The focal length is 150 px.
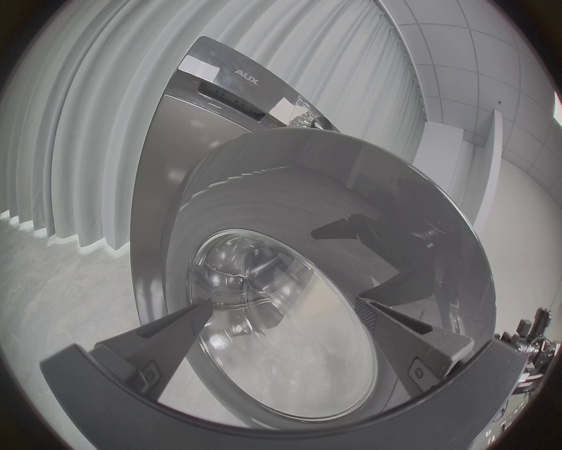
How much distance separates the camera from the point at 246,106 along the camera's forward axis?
21.1 cm

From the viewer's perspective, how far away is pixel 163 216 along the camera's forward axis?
23.3 cm

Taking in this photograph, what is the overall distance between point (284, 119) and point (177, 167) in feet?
0.671

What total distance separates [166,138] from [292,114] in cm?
22.4

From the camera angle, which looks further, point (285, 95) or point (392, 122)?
point (392, 122)

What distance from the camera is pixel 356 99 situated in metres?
0.869

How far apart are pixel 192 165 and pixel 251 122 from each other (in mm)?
125

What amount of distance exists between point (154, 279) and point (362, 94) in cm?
159.7

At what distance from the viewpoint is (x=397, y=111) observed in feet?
3.720

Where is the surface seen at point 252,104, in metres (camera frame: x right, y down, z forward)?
(-0.047, -0.199, 0.210)

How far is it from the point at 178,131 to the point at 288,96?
206 millimetres

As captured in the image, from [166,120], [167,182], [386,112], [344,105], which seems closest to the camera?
[166,120]

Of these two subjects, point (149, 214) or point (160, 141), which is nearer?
point (160, 141)

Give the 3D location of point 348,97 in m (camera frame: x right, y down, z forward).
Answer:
(0.495, -0.916, 0.839)

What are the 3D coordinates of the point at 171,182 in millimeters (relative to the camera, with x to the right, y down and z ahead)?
(-183, -71, 218)

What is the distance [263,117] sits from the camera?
23.3 cm

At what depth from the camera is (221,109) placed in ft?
0.654

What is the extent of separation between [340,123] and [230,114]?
1.020 meters

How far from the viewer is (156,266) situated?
10.33 inches

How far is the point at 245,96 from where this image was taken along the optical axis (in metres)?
0.198

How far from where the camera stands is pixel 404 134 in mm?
1355

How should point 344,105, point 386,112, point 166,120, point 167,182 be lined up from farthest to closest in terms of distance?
point 386,112
point 344,105
point 167,182
point 166,120

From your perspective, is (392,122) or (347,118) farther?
(392,122)
